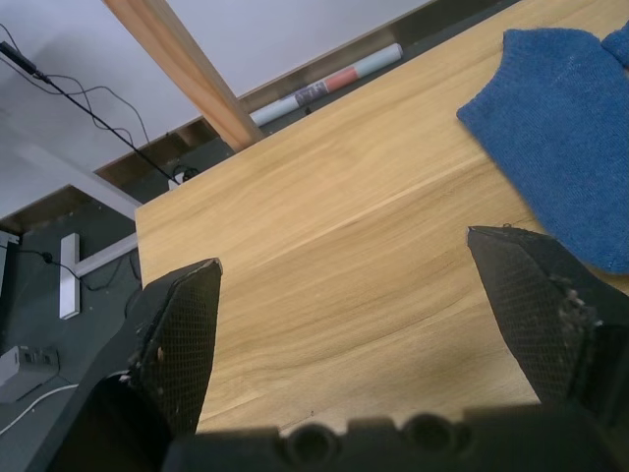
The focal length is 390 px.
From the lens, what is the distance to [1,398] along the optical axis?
1.046m

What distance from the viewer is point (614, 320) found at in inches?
2.44

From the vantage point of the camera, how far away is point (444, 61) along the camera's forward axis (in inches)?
11.64

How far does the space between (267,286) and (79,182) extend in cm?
86.5

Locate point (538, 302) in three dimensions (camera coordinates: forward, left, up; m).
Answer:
(0.074, -0.043, -0.013)

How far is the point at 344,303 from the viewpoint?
0.241 meters

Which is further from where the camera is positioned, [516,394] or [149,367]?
[516,394]

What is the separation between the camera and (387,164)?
0.900 feet

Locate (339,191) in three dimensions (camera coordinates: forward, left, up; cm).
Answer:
(27.9, -1.7, 3.0)

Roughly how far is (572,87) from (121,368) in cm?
29.0

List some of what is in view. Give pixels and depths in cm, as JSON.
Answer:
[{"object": "blue sock", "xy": [564, 147], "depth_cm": 22.8}]

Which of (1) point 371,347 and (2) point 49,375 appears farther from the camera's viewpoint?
(2) point 49,375

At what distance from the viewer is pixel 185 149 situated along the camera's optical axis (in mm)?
1262

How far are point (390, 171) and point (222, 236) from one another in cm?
13.5

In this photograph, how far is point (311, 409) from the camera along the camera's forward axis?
221mm

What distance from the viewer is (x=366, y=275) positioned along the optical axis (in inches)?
9.59

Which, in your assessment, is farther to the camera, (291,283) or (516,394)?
(291,283)

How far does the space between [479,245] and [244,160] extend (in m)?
0.252
